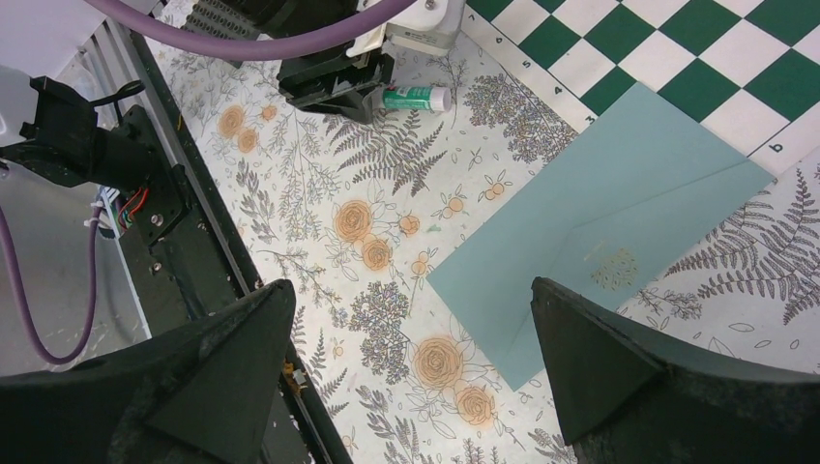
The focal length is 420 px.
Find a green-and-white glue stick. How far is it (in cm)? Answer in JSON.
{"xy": [391, 97], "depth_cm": 37.5}
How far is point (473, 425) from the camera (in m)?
0.308
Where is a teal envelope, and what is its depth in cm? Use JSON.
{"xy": [647, 181], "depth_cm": 29.2}
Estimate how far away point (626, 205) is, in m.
0.294
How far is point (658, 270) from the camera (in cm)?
27.9
